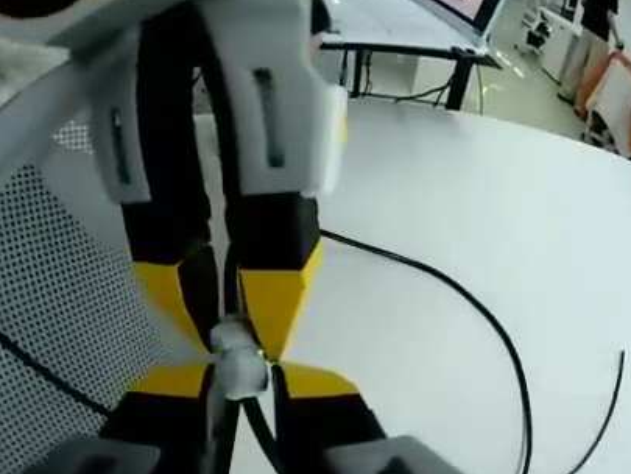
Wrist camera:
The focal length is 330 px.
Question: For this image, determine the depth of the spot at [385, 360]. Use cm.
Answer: 27.4 cm.

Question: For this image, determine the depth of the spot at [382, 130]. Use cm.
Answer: 47.2 cm.

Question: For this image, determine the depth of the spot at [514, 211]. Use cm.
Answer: 40.2 cm.

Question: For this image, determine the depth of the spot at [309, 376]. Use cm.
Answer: 10.0 cm.

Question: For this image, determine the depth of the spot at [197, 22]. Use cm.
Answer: 7.1 cm.

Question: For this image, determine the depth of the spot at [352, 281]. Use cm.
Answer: 31.8 cm.

